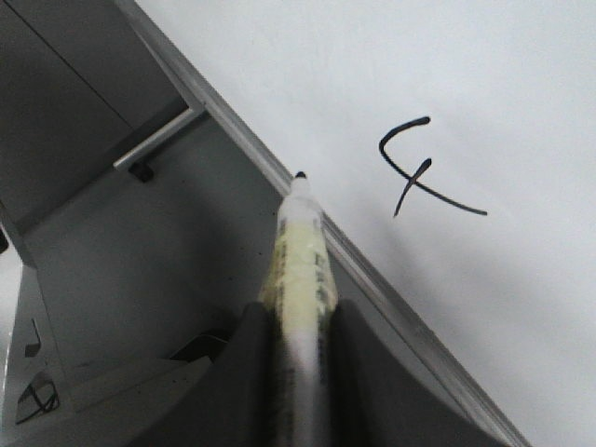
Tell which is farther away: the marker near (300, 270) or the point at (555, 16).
The farther one is the point at (555, 16).
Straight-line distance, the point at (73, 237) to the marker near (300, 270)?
About 1.46 meters.
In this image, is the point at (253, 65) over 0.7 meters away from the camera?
No.
